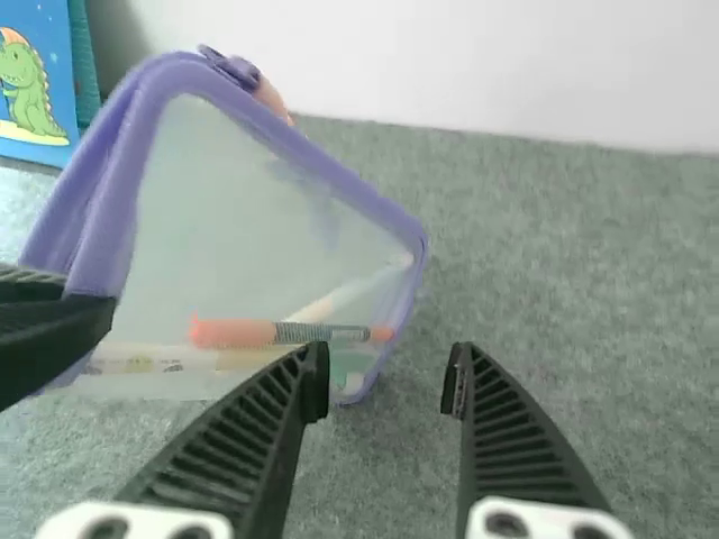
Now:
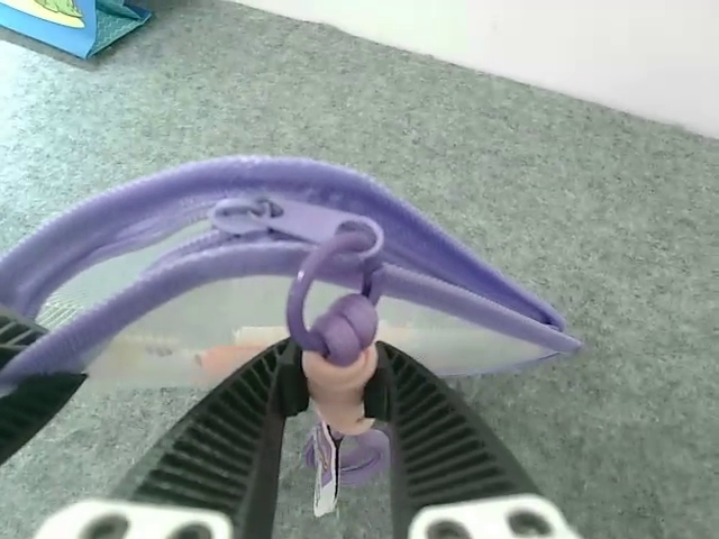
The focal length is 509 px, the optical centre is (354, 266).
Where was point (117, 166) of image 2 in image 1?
hidden
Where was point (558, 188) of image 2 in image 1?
[496, 211]
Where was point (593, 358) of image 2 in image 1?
[547, 349]
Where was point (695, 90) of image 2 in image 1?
[599, 111]
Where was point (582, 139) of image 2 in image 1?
[511, 168]
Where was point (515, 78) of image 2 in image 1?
[447, 127]
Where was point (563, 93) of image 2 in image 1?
[490, 133]
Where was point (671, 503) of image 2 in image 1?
[636, 464]
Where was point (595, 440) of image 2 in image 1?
[560, 419]
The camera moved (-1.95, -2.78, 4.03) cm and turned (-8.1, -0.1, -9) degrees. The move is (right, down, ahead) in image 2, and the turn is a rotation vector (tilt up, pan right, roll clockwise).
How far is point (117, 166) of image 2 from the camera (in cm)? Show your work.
Same point in image 1: hidden, so can't triangulate
Depth ≈ 40.9 cm
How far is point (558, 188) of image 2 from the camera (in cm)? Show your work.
Same point in image 1: (496, 211)
Lens distortion: small
With the camera's turn undone = (496, 211) rotated by (8.1, 0.1, 9) degrees = (513, 161)
Parallax in x = 513 − 558 = -45 px
Pixels from centre = 513 − 354 = 159 px
Depth = (focal length × move right − pixels from centre × move ahead) ÷ parallax = (509 × (-1.95) − 159 × 4.03) ÷ (-45) = (-992.55 − 640.77) ÷ (-45) = -1633.32 ÷ (-45) = 36.3 cm
